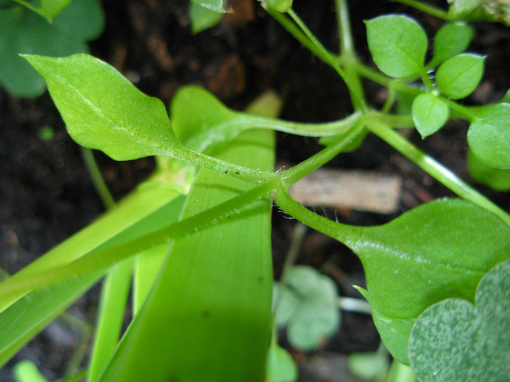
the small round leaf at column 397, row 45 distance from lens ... 0.046 metres.
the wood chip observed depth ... 0.074 metres.
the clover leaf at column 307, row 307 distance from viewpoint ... 0.091 metres.
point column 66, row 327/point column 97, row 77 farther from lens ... Point column 66, row 327.
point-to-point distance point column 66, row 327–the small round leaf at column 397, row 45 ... 0.082 metres.
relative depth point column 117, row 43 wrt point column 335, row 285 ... -0.023 metres.
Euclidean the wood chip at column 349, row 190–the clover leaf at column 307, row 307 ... 0.029 metres.
